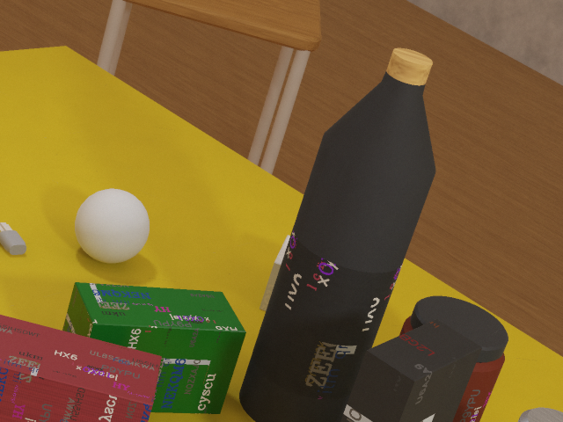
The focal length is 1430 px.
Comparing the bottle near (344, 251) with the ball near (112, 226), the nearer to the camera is the bottle.
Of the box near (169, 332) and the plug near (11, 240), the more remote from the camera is the plug.
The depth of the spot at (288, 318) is 3.6 feet.
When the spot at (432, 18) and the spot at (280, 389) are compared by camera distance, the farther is the spot at (432, 18).
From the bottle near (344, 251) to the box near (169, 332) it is 0.5 feet.
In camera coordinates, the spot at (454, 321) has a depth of 3.8 feet.
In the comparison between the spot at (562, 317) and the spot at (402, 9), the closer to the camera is the spot at (562, 317).
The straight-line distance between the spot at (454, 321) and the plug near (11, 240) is 1.3 feet.
